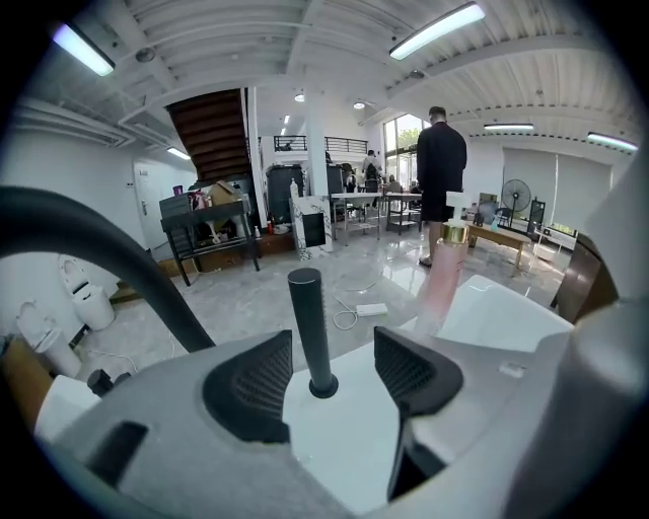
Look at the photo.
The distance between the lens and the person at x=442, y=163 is 1084 mm.
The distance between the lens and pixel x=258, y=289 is 1431 mm.
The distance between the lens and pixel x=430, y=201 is 1310 mm.
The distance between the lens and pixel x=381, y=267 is 1716 mm.
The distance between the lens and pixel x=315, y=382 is 171 mm.
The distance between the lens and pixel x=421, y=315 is 244 mm.
